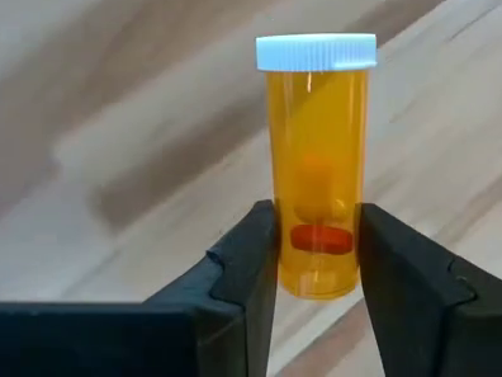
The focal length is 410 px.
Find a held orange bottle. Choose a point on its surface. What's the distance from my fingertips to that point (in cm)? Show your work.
Where the fingertips would meet: at (324, 224), depth ≈ 11.0 cm
Held orange bottle: at (317, 161), depth ≈ 9.3 cm
Forward = object depth - fingertip depth = 9.3 - 11.0 = -1.7 cm
Right of the fingertips ≈ -0.3 cm
Down from the fingertips ≈ -1.7 cm
Straight-line distance = √(forward² + right² + down²) = √((-1.7)² + (-0.3)² + (-1.7)²) = 2.4 cm
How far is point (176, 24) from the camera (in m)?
0.177
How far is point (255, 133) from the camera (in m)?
0.182
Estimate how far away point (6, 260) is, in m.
0.158
